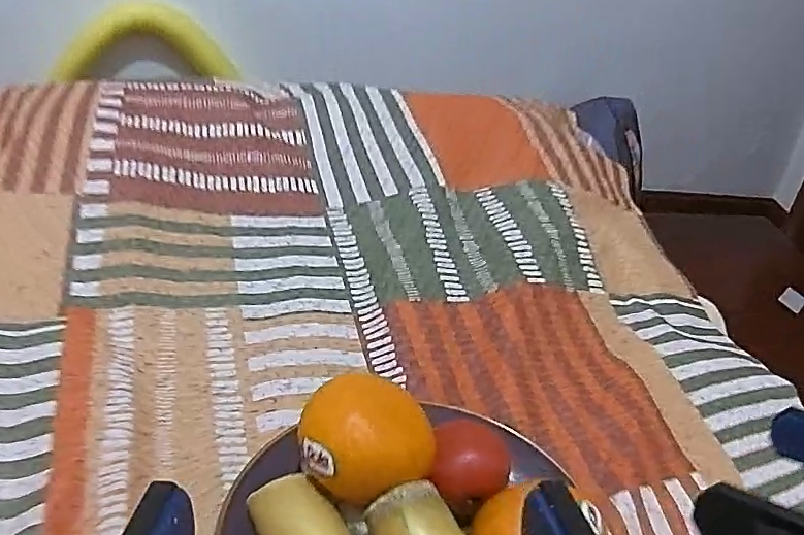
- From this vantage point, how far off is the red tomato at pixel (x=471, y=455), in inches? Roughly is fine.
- 12 inches
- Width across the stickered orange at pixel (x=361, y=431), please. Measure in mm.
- 59 millimeters
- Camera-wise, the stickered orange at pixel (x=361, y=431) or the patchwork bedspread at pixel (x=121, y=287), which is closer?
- the stickered orange
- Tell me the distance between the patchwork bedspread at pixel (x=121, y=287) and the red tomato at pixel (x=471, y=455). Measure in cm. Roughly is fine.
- 26 centimeters
